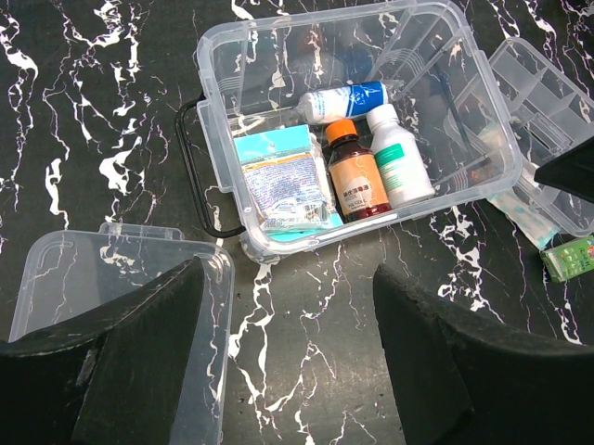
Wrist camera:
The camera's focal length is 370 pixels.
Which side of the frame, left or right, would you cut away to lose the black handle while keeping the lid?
right
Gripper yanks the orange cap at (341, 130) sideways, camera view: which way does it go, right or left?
left
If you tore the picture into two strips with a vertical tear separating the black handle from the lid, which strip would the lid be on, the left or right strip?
left
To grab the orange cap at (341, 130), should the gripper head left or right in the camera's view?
right
